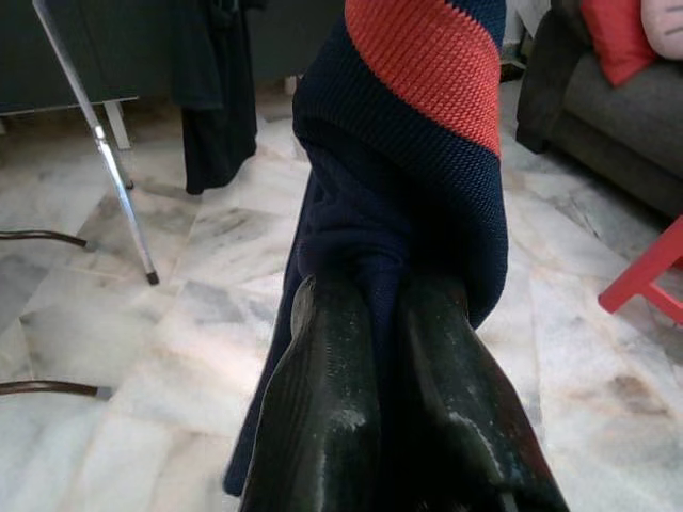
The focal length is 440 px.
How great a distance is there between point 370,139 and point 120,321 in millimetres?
1047

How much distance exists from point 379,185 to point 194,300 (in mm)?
1026

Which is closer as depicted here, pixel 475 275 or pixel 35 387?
pixel 475 275

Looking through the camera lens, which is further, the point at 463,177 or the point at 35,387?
the point at 35,387

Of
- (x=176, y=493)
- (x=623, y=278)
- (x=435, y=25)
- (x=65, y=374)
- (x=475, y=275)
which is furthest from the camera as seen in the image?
(x=623, y=278)

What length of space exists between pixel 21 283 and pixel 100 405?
1.372 ft

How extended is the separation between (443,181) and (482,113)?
0.041 feet

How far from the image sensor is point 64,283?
1.035 m

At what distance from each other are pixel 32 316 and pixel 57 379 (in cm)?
19.2

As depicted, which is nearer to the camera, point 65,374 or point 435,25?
point 435,25

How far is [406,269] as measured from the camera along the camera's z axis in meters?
0.082

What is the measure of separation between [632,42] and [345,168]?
1.518 meters

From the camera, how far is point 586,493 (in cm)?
81.5

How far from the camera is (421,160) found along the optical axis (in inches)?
2.84

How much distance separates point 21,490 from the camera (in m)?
0.737

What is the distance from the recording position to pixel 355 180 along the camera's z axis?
0.270ft

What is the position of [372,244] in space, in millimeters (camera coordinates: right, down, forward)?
(5, -2, 82)

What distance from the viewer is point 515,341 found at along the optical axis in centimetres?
102.0

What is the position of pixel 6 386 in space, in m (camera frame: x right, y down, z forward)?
(-0.597, 0.230, 0.753)

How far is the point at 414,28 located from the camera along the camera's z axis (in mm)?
65

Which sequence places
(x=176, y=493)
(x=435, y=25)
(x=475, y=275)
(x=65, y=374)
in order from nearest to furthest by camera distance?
(x=435, y=25) → (x=475, y=275) → (x=176, y=493) → (x=65, y=374)

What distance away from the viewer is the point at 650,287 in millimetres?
1022

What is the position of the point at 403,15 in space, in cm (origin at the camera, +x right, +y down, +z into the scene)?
(0.9, -3.6, 6.5)
